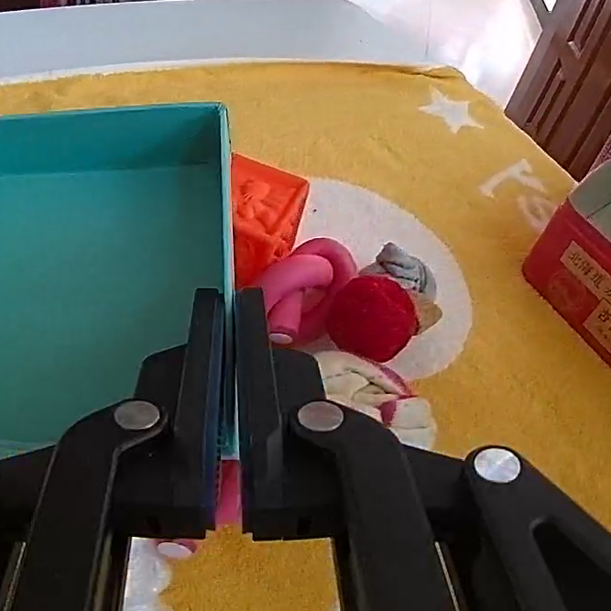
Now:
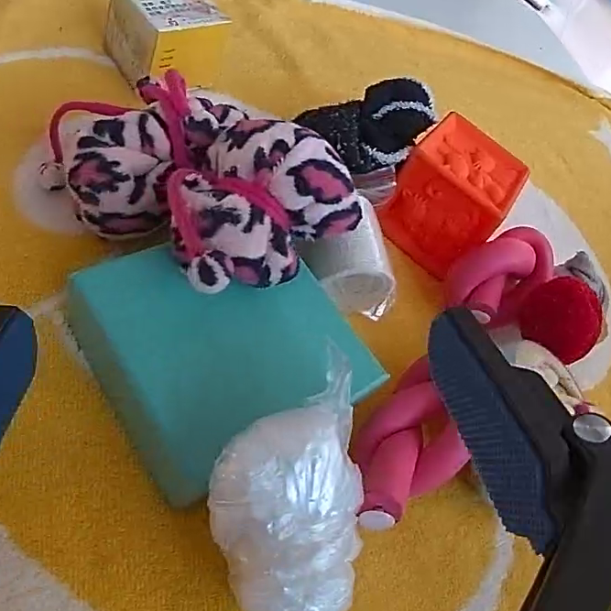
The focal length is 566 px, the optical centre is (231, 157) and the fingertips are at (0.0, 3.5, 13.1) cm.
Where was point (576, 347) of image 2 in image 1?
[383, 344]
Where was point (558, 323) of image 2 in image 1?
[357, 326]
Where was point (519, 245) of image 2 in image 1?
[308, 259]
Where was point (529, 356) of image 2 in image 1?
[329, 366]
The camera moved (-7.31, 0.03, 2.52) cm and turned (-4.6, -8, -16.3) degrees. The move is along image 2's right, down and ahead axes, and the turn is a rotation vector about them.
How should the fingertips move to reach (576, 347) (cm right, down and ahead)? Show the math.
Same point in image 1: (383, 344)
Lens distortion: too large to triangulate
Depth ~ 20.7 cm
Right of the camera ~ 15.4 cm
Down from the camera ~ 8.4 cm
Offset = (right, down, depth) - fingertips = (15.4, 8.4, 20.7) - (0.0, 3.5, 13.1) = (15.4, 4.9, 7.6) cm
Between the fingers? no
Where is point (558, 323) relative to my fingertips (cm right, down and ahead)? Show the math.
Same point in image 1: (357, 326)
Lens distortion: too large to triangulate
Depth ~ 20.8 cm
Right of the camera ~ 14.2 cm
Down from the camera ~ 7.2 cm
Offset = (right, down, depth) - fingertips = (14.2, 7.2, 20.8) - (0.0, 3.5, 13.1) = (14.2, 3.7, 7.7) cm
Between the fingers? no
